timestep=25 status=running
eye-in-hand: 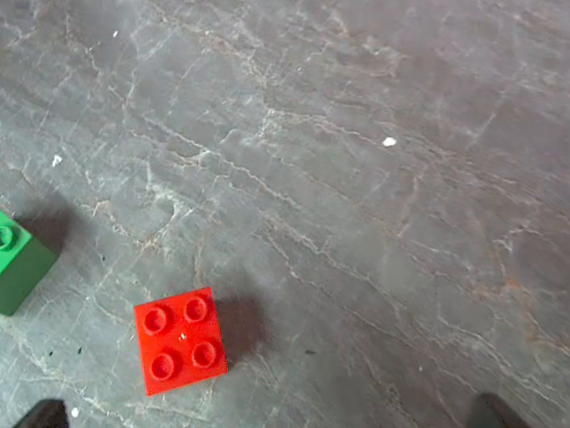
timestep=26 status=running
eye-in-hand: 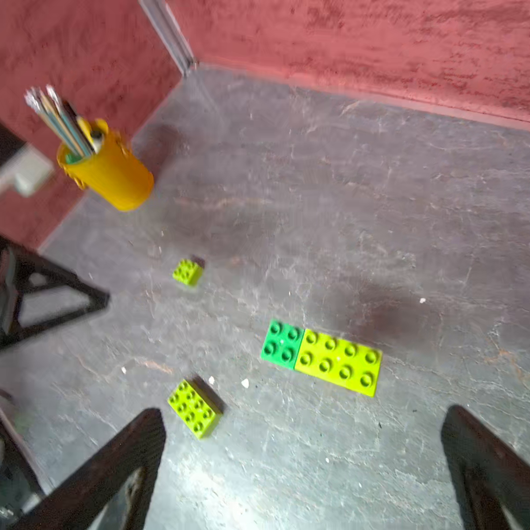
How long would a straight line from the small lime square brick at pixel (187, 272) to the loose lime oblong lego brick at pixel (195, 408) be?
7 inches or so.
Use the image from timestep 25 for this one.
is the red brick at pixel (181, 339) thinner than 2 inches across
yes
